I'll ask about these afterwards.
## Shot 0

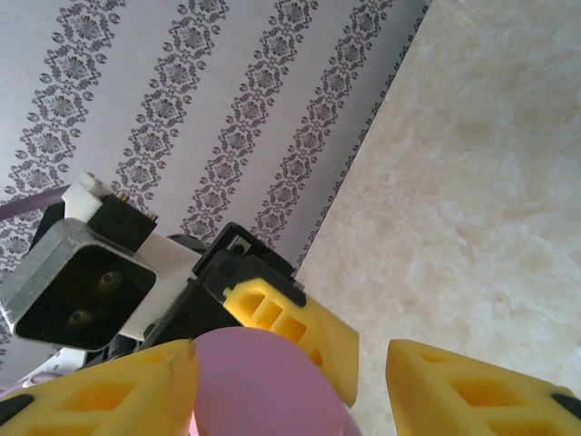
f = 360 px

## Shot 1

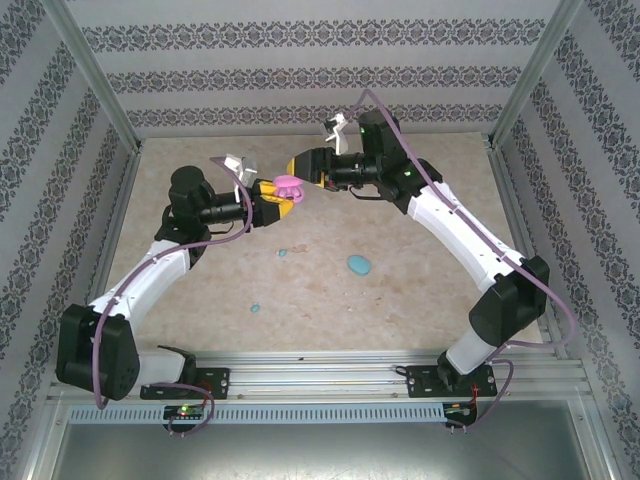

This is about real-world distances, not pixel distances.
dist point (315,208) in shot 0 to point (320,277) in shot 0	0.172 meters
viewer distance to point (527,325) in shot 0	0.352 meters
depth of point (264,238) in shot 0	0.755 meters
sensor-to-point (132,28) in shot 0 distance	0.535 meters
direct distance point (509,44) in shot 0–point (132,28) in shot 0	0.537 meters
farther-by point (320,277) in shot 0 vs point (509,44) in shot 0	0.198 meters
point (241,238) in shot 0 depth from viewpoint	0.186 meters
